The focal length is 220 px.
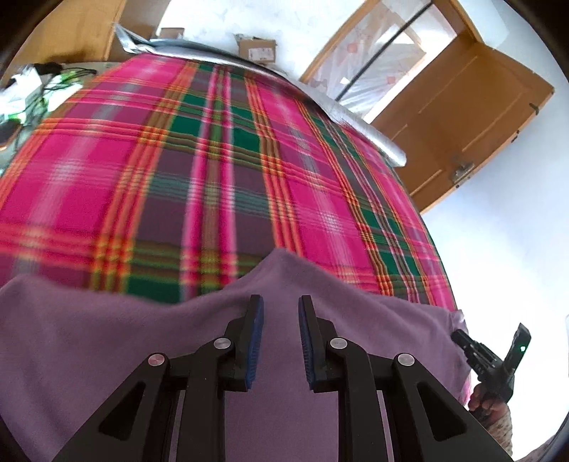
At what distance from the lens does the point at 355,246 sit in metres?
0.250

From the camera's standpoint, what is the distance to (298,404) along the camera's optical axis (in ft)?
0.373

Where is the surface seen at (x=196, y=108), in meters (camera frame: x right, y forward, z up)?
(-0.114, 0.233, 0.180)

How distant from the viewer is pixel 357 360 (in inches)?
2.66

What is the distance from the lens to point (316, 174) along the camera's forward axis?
0.289 meters

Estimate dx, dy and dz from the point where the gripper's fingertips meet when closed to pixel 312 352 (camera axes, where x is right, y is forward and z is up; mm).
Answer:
(12, -52, -8)

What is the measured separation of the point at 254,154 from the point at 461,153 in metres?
1.328

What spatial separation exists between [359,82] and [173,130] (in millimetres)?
1815

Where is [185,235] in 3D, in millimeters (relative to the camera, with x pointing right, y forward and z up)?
(-70, 148, 7)

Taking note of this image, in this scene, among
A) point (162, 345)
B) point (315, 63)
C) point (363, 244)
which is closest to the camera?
point (162, 345)

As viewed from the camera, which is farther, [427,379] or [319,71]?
[319,71]

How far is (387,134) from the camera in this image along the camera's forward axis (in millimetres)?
1469

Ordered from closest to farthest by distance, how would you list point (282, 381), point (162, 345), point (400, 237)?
point (162, 345)
point (282, 381)
point (400, 237)

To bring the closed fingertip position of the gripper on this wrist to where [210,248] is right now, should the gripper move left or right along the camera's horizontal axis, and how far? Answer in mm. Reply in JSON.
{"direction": "left", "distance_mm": 52}

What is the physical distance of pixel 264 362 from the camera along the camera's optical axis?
12.2 centimetres

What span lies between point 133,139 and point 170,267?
0.140m

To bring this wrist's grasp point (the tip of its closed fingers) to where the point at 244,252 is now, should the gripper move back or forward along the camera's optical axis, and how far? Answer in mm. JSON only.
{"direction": "forward", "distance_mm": 37}

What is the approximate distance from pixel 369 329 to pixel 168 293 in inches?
6.55

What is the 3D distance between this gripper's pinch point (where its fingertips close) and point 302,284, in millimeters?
35

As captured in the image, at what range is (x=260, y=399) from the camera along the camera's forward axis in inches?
4.22

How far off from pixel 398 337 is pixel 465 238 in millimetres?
1360

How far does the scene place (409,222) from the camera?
411 millimetres

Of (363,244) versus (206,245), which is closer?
(206,245)

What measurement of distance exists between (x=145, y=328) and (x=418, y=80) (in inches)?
84.48

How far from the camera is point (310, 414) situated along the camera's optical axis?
0.111 meters

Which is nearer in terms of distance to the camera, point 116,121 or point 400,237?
point 116,121

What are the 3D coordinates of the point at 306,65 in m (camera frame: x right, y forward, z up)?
(0.139, 1.003, 1.091)
